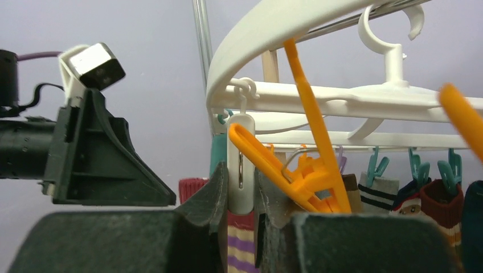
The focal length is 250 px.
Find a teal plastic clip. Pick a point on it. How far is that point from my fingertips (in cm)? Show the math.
Where the fingertips would meet: at (242, 169), depth: about 14.9 cm
Teal plastic clip: at (450, 168), depth: about 28.2 cm
Forward = object depth - fingertip depth = 28.2 - 14.9 = 13.3 cm
Right of the fingertips: about 24.0 cm
Down from the fingertips: about 1.5 cm
Total distance = sqrt(forward^2 + right^2 + down^2) = sqrt(13.3^2 + 24.0^2 + 1.5^2) = 27.5 cm
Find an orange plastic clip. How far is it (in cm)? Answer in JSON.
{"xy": [316, 176], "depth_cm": 9.4}
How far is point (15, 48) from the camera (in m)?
0.531
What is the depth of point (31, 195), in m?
0.538
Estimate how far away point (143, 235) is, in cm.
3.2
